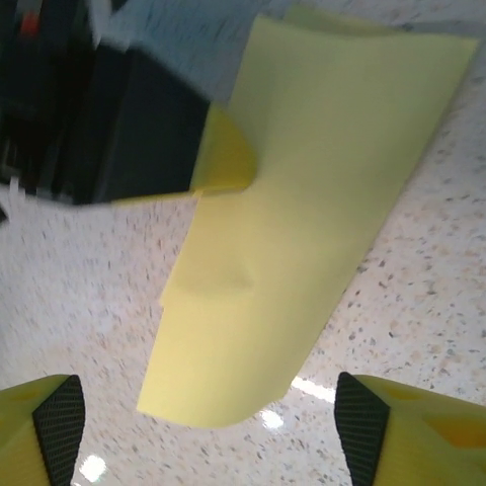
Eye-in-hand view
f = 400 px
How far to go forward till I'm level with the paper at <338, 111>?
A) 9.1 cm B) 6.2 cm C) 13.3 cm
C
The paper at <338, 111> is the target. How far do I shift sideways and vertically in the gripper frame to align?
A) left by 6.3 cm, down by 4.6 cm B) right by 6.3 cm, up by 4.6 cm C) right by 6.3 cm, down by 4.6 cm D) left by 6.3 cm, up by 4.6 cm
B
